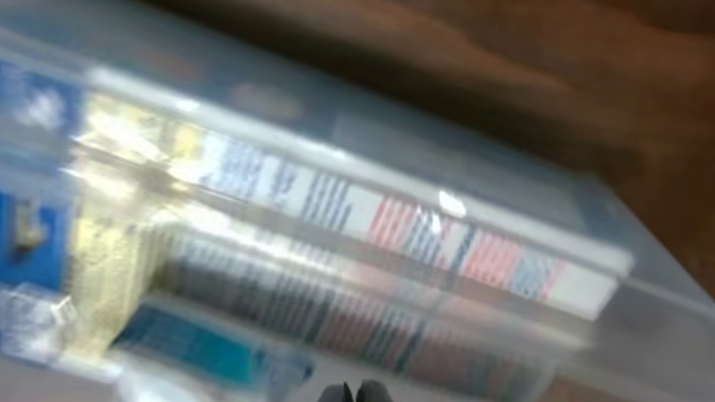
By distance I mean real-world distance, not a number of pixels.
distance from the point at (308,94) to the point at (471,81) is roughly 46 mm
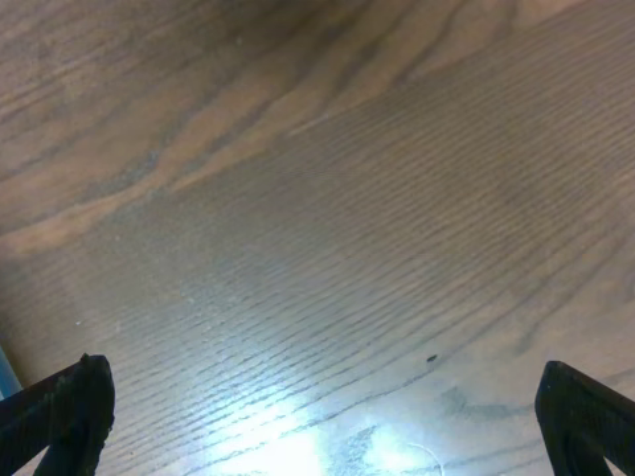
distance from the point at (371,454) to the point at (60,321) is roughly 204 mm
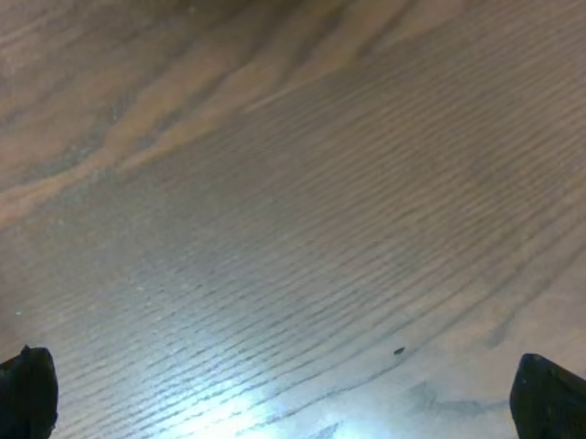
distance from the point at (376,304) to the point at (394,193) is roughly 63 mm
